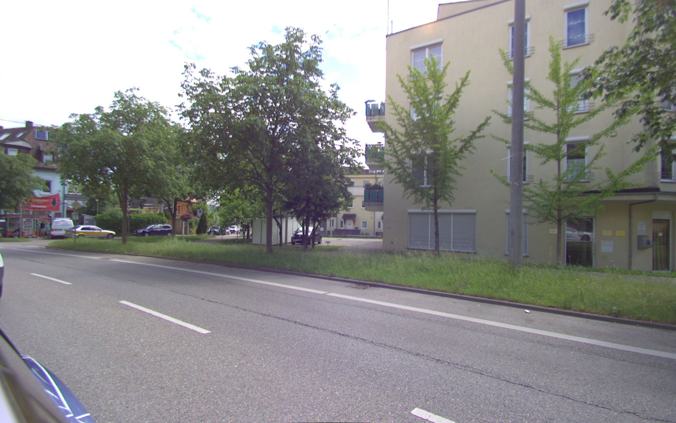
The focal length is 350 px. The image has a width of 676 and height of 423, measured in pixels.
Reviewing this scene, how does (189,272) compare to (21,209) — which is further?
(21,209)

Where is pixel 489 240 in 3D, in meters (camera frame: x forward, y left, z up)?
(16.86, -7.54, -1.41)

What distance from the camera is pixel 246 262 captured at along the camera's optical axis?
41.0 feet

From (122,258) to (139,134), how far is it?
646 cm

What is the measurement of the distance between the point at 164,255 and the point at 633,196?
19093mm

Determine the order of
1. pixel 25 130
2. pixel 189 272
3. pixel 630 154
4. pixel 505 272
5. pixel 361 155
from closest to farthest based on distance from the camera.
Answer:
1. pixel 505 272
2. pixel 189 272
3. pixel 361 155
4. pixel 630 154
5. pixel 25 130

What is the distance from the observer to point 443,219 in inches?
718

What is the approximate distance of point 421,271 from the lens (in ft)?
31.3

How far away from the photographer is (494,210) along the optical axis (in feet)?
55.1

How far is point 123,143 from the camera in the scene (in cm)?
1795

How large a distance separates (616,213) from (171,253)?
18842 millimetres

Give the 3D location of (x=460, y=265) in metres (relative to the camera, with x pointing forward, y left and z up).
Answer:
(9.74, -3.54, -1.48)

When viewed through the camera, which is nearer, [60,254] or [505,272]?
[505,272]

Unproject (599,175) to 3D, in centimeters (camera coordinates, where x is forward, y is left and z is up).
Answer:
(1462, -1108, 142)

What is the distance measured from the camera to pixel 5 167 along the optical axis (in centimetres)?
3025

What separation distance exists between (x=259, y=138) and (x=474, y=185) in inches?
446

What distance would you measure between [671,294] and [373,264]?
6666mm

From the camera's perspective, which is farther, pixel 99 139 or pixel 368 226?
pixel 368 226

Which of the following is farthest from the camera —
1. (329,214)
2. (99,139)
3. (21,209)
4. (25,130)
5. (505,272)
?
(25,130)

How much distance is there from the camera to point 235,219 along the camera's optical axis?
24192mm

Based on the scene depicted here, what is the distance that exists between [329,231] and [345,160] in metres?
38.9

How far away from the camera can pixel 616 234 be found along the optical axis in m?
14.2

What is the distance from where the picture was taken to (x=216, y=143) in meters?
13.7
